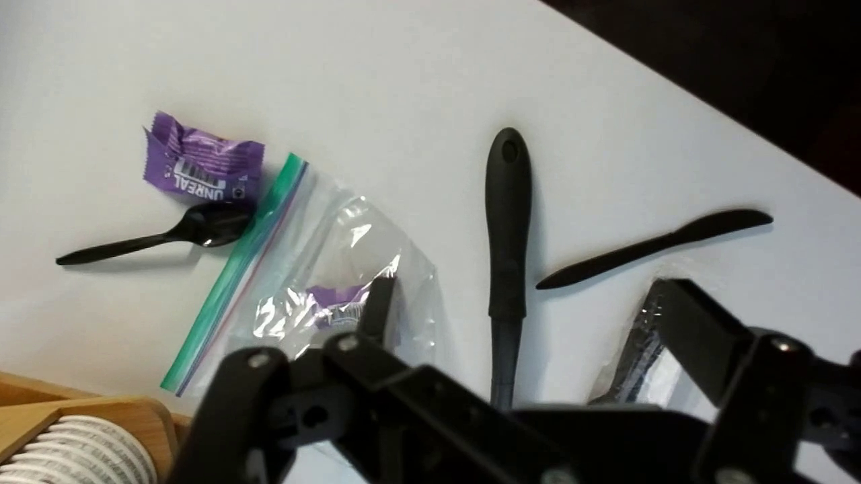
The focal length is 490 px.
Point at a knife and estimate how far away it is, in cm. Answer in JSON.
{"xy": [660, 245], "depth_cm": 32.7}
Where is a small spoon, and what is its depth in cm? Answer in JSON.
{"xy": [178, 233], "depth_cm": 31.7}
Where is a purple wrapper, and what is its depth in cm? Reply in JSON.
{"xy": [202, 160], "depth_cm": 30.4}
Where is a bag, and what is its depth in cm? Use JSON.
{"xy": [350, 249], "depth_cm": 32.7}
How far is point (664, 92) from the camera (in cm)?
31.2
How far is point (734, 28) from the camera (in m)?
1.142
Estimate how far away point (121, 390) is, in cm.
35.1
